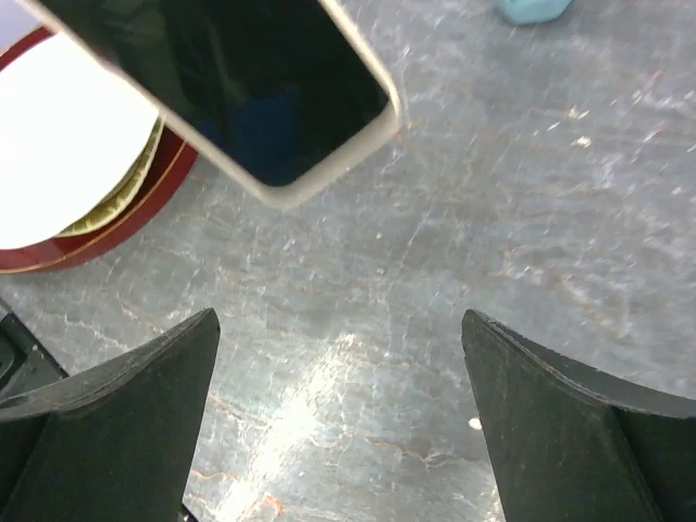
does the point at (604, 41) sit further than 70 centimetres away from the lens
Write 1 for yes and 0 for no. 0
Depth of the point at (601, 480) from the viewer (cm)? Number only. 7.0
What's the depth to the point at (544, 176) (cm)? Number only. 29.0
In this image, which is closer: the point at (266, 498) or the point at (392, 78)? point at (266, 498)
How far apart, point to point, are the point at (266, 498) and the point at (91, 451) (cm)? Number only. 21.7
